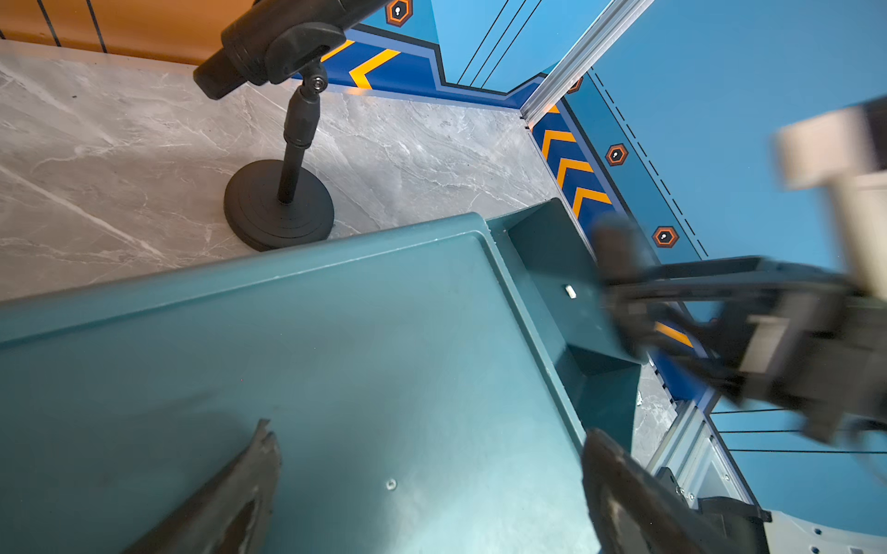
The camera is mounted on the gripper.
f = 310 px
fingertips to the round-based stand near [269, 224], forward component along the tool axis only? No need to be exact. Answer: 0.26 m
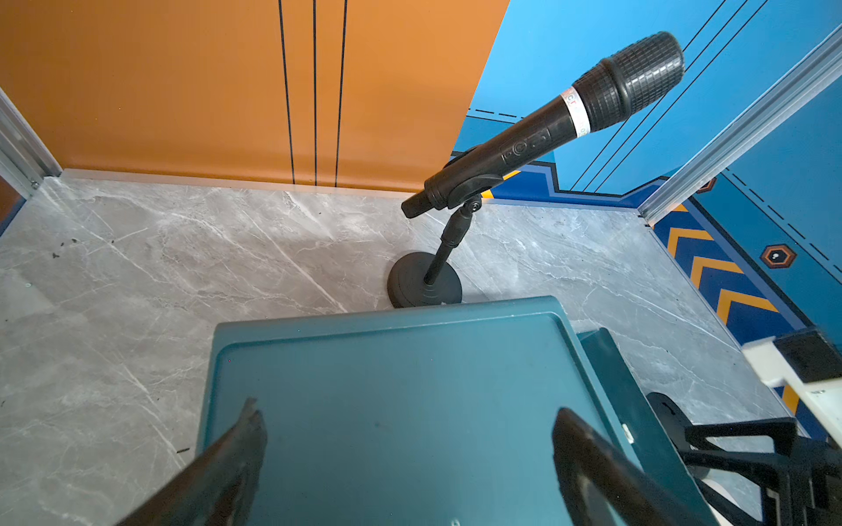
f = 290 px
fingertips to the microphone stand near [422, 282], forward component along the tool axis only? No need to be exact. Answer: 0.31 m
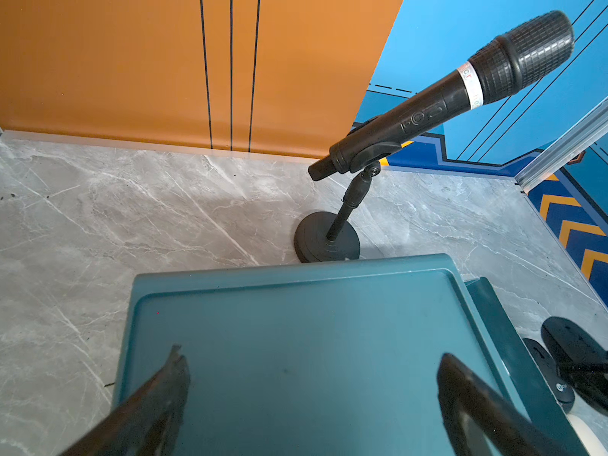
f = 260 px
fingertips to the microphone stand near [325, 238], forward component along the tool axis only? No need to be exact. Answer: 0.31 m
